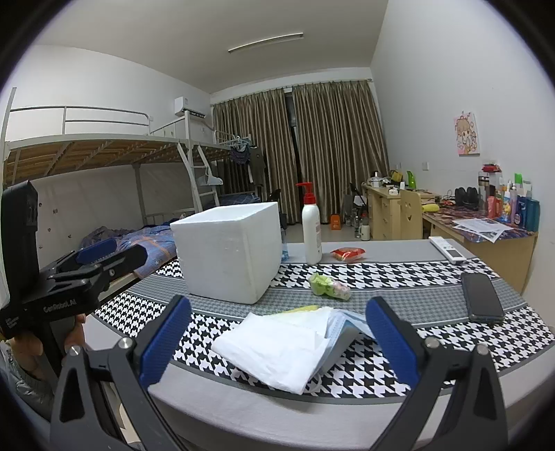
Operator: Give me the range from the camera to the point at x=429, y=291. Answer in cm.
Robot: 32
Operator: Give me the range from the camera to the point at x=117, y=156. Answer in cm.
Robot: 160
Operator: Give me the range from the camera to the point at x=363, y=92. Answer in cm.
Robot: 307
